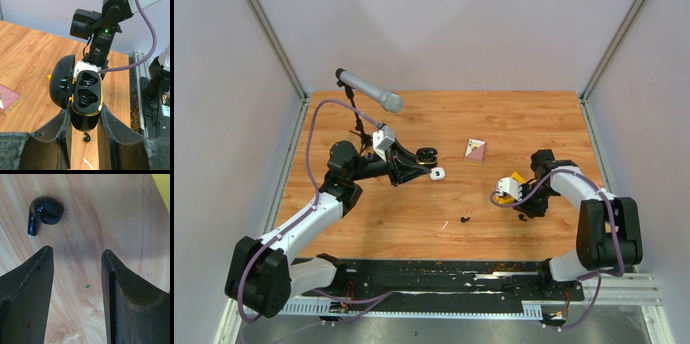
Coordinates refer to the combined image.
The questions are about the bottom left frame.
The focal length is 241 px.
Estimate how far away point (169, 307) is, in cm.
3.9
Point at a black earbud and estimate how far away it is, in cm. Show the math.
Location: (45, 213)
Edge pixels: (29, 215), (60, 218)
Apparent size = √((60 − 29)² + (218 − 215)²) = 31 px
Physical size ≈ 1.8 cm
Distance = focal length × physical size / apparent size = 241 × 1.8 / 31 = 14.0 cm
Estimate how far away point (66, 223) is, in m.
0.148
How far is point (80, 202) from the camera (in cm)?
13.9
